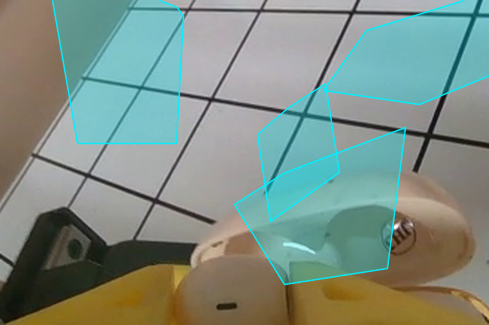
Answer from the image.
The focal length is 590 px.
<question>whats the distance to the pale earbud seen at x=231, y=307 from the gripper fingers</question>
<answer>0.6 centimeters.</answer>
